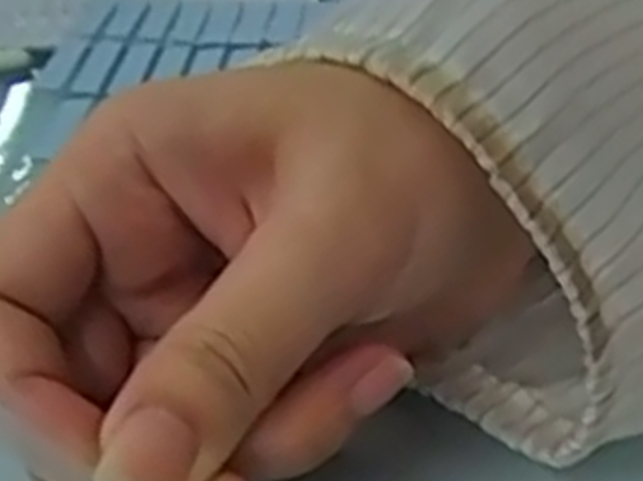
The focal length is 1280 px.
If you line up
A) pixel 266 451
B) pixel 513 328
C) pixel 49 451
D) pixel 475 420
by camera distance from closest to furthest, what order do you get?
pixel 49 451 → pixel 266 451 → pixel 475 420 → pixel 513 328

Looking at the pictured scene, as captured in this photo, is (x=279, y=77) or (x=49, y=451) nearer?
(x=49, y=451)

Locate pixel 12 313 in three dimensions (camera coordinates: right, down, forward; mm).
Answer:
(-52, 12, 218)

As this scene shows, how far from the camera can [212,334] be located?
211 millimetres

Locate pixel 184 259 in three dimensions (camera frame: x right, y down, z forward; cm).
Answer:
(-2.5, 0.3, 23.1)

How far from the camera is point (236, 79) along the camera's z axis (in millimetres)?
235

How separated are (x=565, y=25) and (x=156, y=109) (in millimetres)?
79

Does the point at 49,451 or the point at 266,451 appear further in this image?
the point at 266,451

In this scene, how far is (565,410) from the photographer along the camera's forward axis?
254 mm

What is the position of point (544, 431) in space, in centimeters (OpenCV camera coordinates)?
(4.4, 3.7, 24.9)

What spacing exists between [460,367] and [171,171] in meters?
0.081

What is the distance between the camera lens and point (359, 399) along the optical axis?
22.3 centimetres

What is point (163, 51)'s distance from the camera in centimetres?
44.1

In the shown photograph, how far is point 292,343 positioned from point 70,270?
4.1cm

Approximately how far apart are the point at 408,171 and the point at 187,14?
267 millimetres

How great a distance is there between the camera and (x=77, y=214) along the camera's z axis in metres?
0.221

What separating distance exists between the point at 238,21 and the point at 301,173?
253 mm

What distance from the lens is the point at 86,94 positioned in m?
0.416

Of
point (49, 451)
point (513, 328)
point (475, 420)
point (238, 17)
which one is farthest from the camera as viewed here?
point (238, 17)

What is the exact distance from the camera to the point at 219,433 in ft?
0.685

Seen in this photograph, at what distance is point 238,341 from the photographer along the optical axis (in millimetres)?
208

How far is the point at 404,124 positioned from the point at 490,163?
0.016m

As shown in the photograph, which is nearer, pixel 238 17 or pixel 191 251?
pixel 191 251
